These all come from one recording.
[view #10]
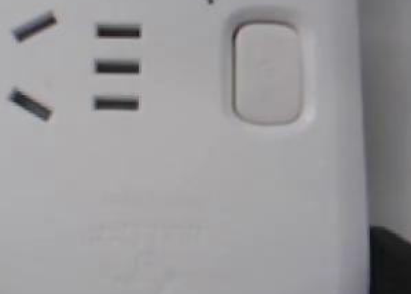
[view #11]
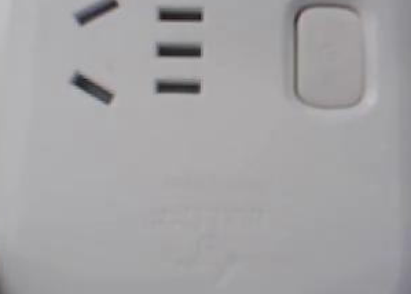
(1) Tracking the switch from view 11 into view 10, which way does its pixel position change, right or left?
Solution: left
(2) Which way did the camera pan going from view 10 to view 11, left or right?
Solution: left
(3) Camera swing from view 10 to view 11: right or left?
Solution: left
